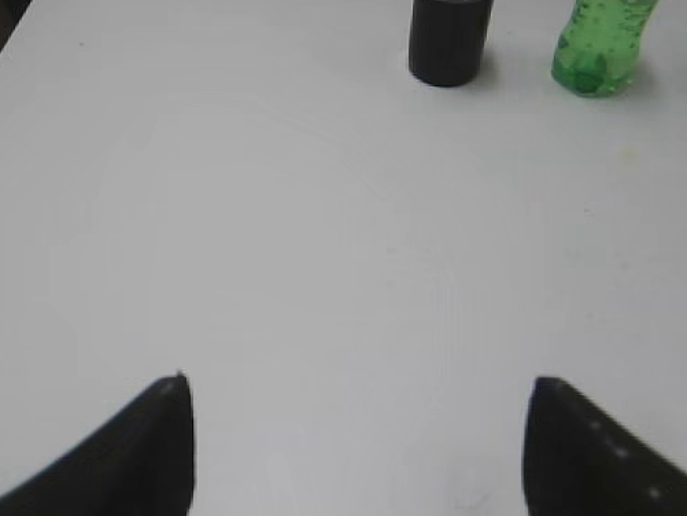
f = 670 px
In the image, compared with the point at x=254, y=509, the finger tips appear higher.
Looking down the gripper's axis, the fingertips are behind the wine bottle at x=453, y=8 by 41.3 centimetres.
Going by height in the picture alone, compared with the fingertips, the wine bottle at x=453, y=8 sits higher.
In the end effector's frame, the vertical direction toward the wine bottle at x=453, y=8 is up.
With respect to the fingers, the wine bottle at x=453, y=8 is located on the right.
